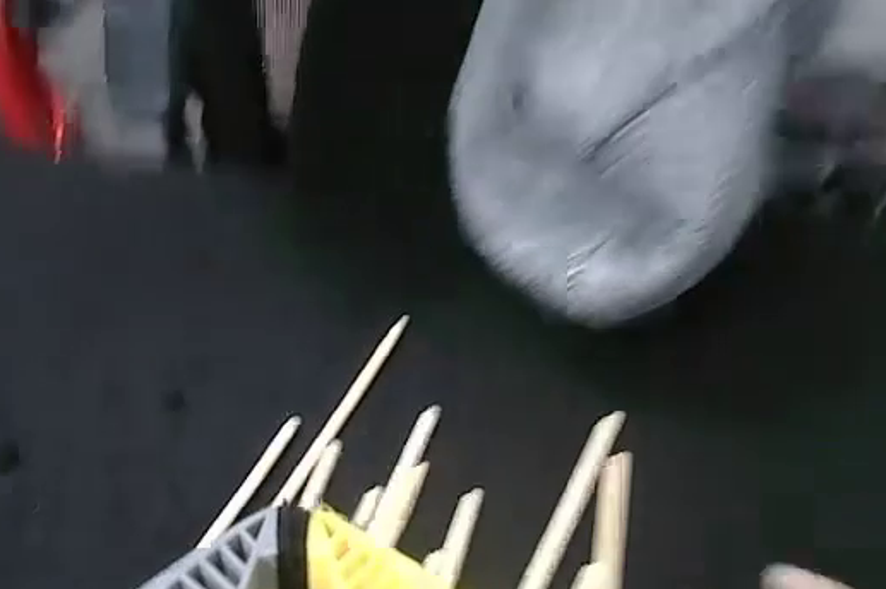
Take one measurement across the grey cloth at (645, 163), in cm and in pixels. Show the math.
True size ≈ 14.2 cm
Edge pixels: (451, 163), (772, 163)
Size in pixels = 772 − 451 = 321 px
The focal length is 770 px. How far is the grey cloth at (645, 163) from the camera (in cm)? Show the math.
Depth = focal length × true size ÷ size in pixels = 770 × 14.2 ÷ 321 = 34.1 cm
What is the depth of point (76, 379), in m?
0.382
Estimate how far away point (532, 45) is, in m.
0.353
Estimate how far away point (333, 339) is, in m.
0.385
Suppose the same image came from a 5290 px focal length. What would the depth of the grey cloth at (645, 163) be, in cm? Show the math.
Depth = focal length × true size ÷ size in pixels = 5290 × 14.2 ÷ 321 = 234.0 cm
